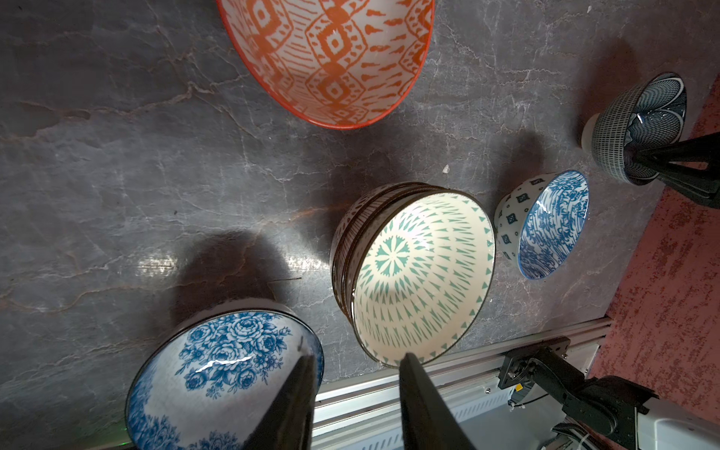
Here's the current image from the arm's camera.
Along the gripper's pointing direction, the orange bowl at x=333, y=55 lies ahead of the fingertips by fourteen centimetres.
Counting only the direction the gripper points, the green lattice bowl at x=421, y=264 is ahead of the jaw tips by twelve centimetres.
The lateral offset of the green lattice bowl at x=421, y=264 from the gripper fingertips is six centimetres to the right.
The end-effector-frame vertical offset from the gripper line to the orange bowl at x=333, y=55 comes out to eleven centimetres up.
